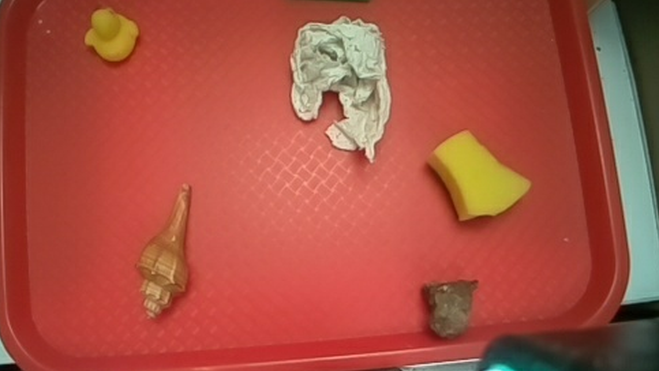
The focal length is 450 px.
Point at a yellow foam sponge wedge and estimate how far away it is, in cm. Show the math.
Location: (475, 177)
Opposite edges: (455, 135), (502, 212)
Apparent size = sqrt((502 - 455)**2 + (212 - 135)**2) = 90 px
Physical size ~ 6.0 cm
Depth = focal length * physical size / apparent size = 450 * 6.0 / 90 = 30.0 cm
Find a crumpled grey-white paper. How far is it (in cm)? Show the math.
Location: (340, 81)
Opposite edges: (292, 89), (389, 89)
Apparent size = 389 - 292 = 97 px
Physical size ~ 6.6 cm
Depth = focal length * physical size / apparent size = 450 * 6.6 / 97 = 30.6 cm
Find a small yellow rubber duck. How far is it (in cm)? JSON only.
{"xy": [112, 33], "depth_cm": 30.3}
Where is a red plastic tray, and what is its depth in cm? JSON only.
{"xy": [309, 355], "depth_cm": 28.7}
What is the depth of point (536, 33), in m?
0.323
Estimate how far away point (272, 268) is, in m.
0.305
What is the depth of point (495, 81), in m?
0.319
